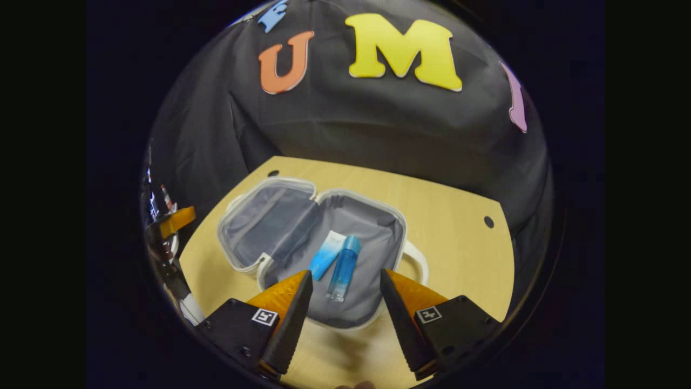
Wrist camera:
Quick one: depth of the surface at (481,187)?
Depth: 51.5 cm.
How far is the surface at (481,187) located from the surface at (312,242)?
64.1 cm
What's the range from the camera to the surface at (429,189)?
Maybe 55.7 cm.
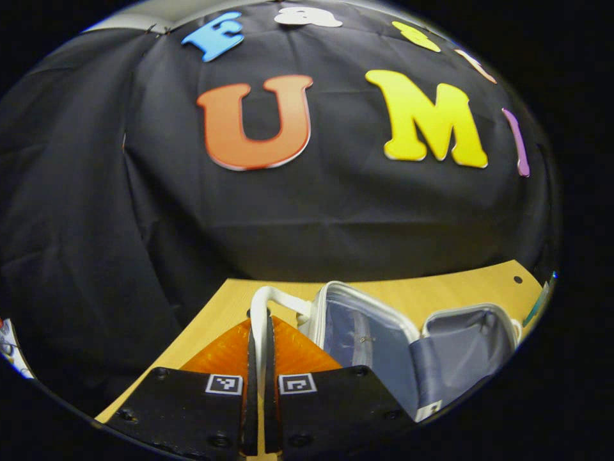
Quick one: depth of the surface at (186,243)?
Depth: 49.2 cm.
How far is the surface at (220,290) located from the surface at (224,212)?
22.1 cm
What's the range from the camera to the surface at (323,219)?
Maybe 46.5 cm.
